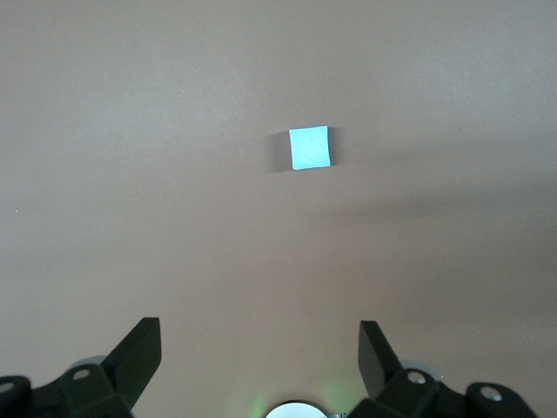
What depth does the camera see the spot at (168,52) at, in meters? Somewhere near 0.55 m.
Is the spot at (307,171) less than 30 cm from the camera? no
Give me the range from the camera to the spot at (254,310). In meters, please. Approximately 0.65 m.
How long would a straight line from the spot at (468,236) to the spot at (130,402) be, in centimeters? I get 64 cm.
